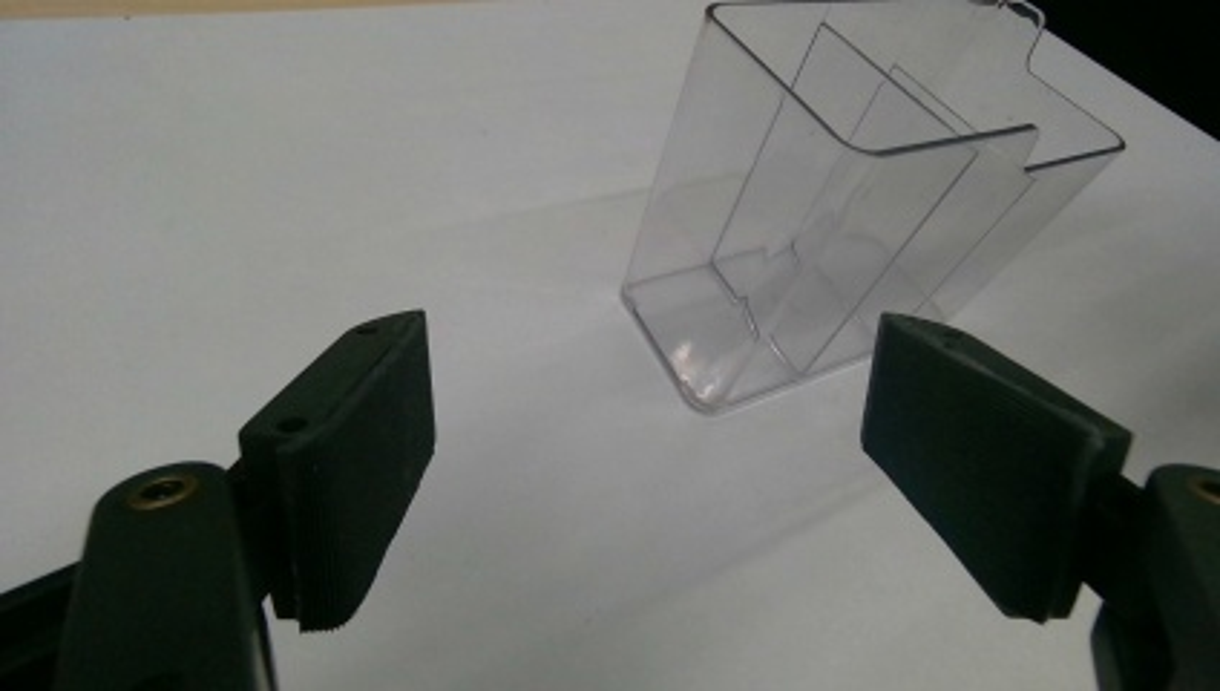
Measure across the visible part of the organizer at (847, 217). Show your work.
Actual size ≈ 15.8 cm
Edge pixels: (621, 288), (1042, 32)
Size in pixels = √((1042 - 621)² + (288 - 32)²) = 493 px
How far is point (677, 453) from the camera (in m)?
0.193
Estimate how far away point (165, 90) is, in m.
0.245
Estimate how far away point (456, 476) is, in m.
0.175
